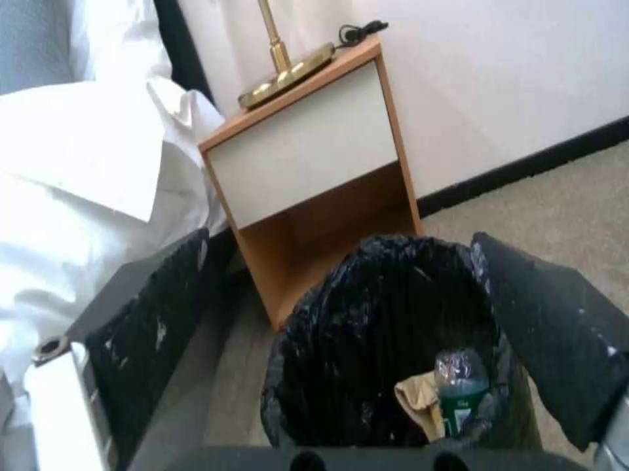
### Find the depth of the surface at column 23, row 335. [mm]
311

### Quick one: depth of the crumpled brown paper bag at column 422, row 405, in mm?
429

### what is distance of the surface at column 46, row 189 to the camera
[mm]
372

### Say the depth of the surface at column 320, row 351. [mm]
414

